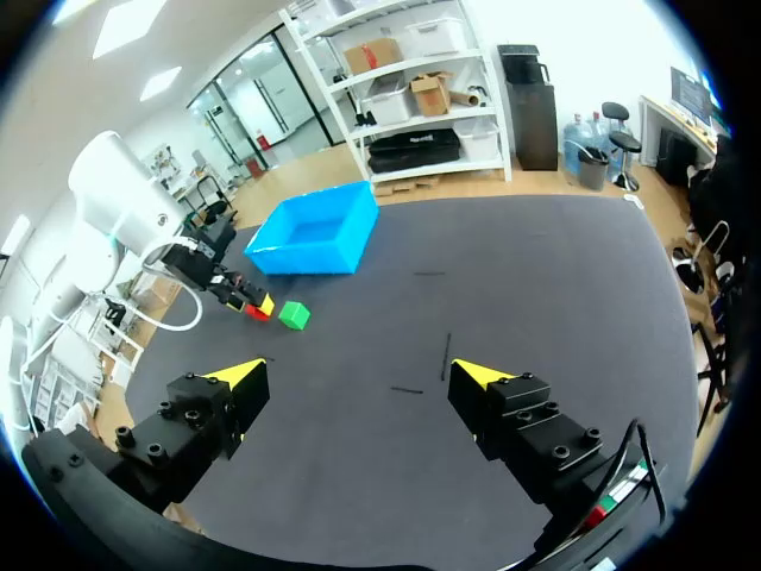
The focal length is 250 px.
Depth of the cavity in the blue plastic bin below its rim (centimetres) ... 7 centimeters
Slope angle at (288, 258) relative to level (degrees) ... 87 deg
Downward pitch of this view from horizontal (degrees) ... 47 deg
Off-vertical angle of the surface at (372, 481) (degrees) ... 90 deg
